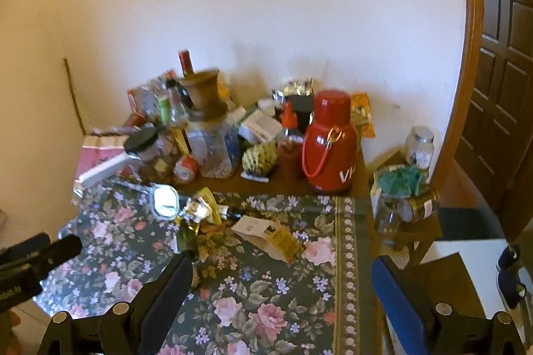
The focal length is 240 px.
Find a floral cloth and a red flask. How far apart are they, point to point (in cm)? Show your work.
Floral cloth: pixel (266, 342), depth ≈ 28.8 cm
Red flask: pixel (329, 151), depth ≈ 39.8 cm
Difference across the image ≈ 29.5 cm
Depth difference = 39.8 - 28.8 = 11.0 cm
Total distance = sqrt(difference across the image^2 + depth difference^2) = sqrt(29.5^2 + 11.0^2) = 31.5 cm
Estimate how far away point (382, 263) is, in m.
0.10
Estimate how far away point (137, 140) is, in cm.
45.9
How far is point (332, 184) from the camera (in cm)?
44.6
